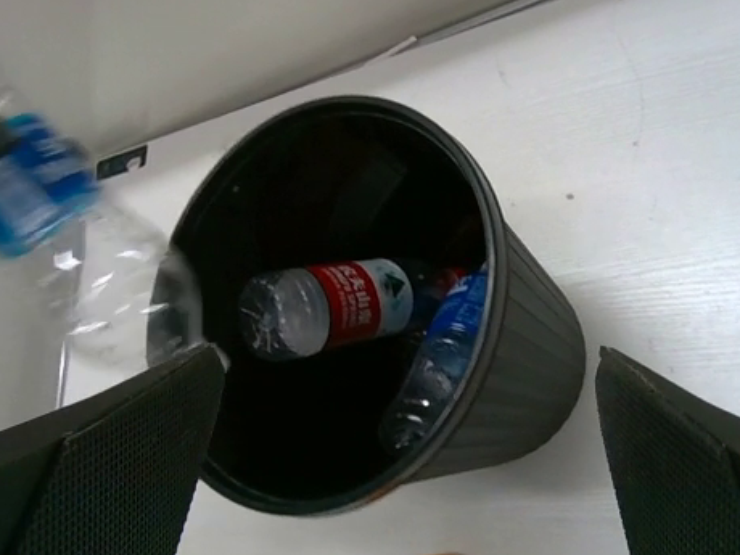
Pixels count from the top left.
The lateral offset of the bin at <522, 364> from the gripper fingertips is 2 inches right.
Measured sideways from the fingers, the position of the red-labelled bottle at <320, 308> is 3 inches left.
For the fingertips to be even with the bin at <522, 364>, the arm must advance 5 inches.
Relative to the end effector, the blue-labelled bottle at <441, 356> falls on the right.
